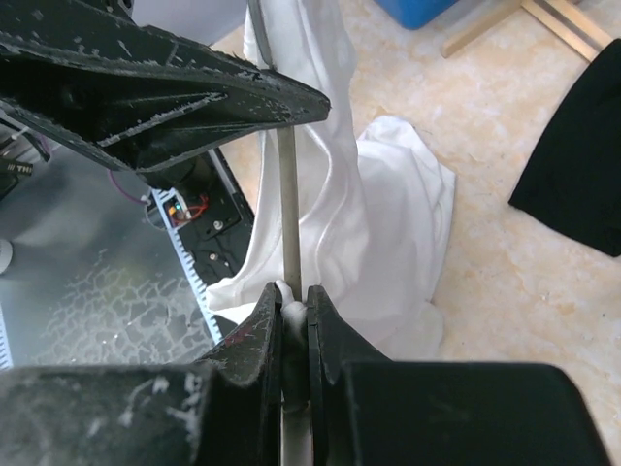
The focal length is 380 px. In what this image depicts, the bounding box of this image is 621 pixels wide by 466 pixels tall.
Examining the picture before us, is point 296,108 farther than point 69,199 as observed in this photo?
No

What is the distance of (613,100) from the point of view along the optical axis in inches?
18.12

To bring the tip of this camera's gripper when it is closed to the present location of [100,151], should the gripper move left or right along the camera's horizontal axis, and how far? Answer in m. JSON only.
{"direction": "left", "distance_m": 0.069}

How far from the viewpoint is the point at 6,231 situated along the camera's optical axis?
27.87 inches

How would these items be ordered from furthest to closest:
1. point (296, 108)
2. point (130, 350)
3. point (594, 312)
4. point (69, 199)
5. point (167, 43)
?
point (69, 199) > point (130, 350) > point (594, 312) > point (296, 108) > point (167, 43)

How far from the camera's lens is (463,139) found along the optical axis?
1.742 feet

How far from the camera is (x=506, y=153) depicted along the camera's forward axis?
51.1 centimetres

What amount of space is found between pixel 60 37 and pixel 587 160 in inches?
21.48

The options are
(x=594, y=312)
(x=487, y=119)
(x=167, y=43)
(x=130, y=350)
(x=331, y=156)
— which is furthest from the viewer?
(x=130, y=350)

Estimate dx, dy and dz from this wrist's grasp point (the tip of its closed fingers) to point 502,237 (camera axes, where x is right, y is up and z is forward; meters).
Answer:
(0.249, 0.019, 0.335)

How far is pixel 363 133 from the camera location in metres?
0.563

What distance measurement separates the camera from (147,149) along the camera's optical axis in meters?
0.147

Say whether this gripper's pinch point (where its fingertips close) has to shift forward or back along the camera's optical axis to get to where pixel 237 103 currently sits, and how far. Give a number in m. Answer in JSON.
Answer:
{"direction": "back", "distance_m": 0.023}

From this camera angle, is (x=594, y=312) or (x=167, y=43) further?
(x=594, y=312)

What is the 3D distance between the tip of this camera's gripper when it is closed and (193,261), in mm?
472

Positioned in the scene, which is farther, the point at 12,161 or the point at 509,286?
the point at 12,161

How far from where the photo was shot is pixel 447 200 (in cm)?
50.4

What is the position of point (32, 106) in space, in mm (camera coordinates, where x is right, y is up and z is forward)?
(-77, 36, 104)

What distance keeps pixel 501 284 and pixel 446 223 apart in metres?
0.100

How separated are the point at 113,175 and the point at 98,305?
0.759 ft

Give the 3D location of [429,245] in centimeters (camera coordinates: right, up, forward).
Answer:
(14.9, -1.1, 47.6)

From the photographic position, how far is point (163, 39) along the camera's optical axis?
0.104 metres

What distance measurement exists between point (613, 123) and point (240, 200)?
0.505 m

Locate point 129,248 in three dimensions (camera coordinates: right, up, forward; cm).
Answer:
(-29.9, -1.9, 62.5)

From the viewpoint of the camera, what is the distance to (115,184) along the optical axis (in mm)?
669

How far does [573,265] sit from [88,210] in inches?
29.51

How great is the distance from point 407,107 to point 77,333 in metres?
0.628
